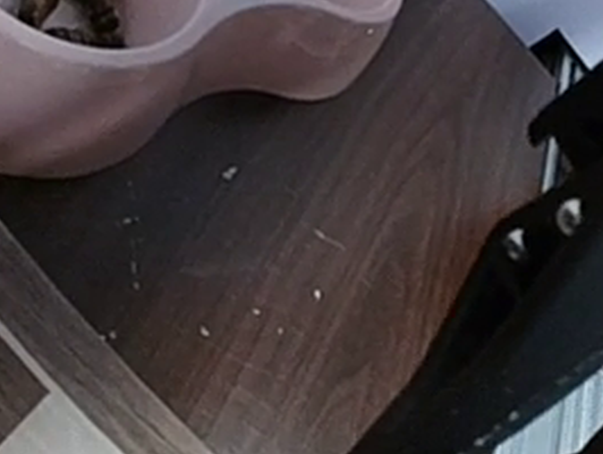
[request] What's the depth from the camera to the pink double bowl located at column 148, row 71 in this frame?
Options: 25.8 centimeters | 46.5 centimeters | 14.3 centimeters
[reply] 25.8 centimeters
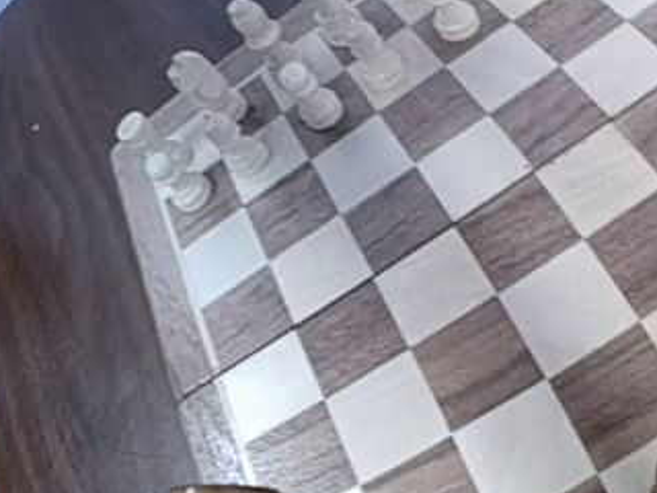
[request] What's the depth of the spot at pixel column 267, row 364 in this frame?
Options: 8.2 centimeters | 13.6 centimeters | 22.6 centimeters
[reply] 22.6 centimeters
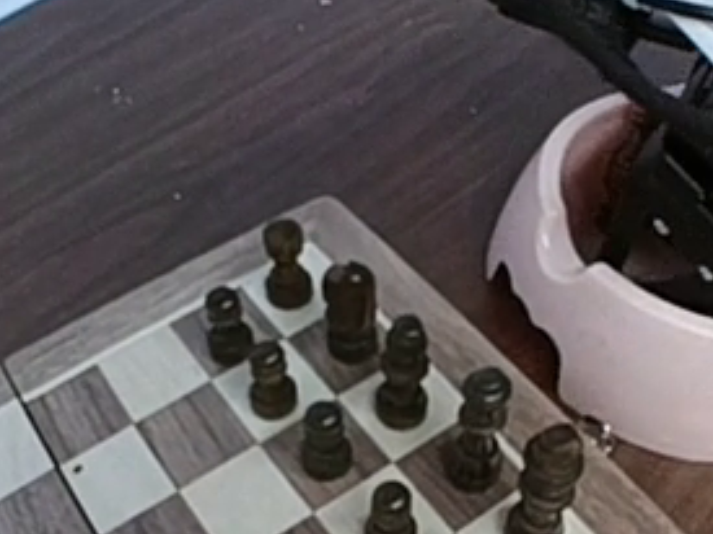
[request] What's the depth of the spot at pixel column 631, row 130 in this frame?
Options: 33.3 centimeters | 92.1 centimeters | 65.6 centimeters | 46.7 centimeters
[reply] 33.3 centimeters
